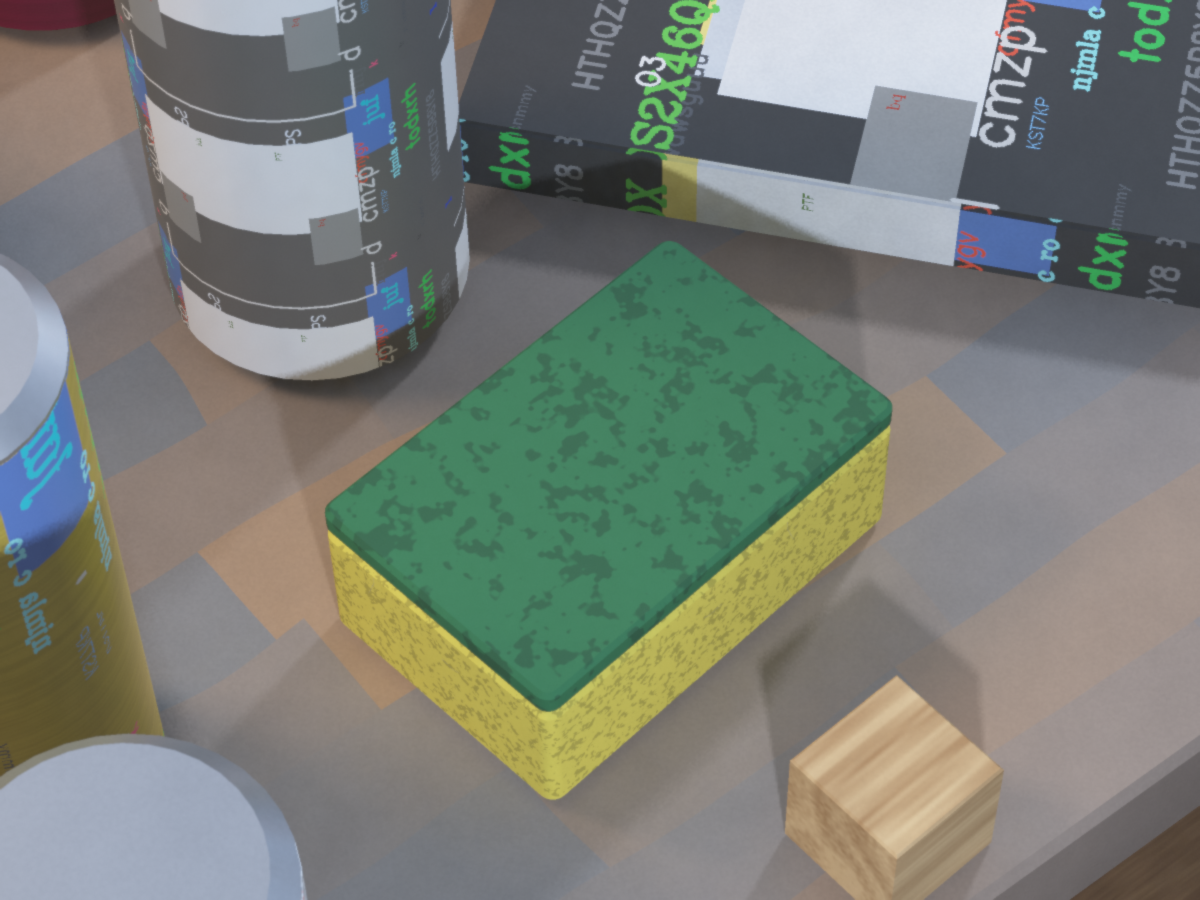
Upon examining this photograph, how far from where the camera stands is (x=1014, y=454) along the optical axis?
0.640m

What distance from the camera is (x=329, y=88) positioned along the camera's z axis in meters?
0.578

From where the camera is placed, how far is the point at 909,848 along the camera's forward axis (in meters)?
0.554

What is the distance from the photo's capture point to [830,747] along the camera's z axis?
1.858 feet

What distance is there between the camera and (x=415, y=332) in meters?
0.647

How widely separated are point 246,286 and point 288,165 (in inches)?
1.57

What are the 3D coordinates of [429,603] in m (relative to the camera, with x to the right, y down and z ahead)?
(-0.032, 0.028, 0.574)

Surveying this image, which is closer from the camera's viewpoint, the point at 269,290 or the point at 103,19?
the point at 269,290

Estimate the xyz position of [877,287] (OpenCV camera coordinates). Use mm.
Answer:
(60, -35, 667)

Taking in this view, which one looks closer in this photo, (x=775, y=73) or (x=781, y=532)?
(x=781, y=532)

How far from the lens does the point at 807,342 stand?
0.609 meters

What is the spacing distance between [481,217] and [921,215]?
0.097 metres

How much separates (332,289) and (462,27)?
115 mm

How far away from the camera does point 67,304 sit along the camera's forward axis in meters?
0.667

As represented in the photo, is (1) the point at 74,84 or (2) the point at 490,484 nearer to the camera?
(2) the point at 490,484

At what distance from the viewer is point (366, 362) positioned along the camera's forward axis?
64.5cm

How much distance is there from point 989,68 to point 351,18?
172 mm
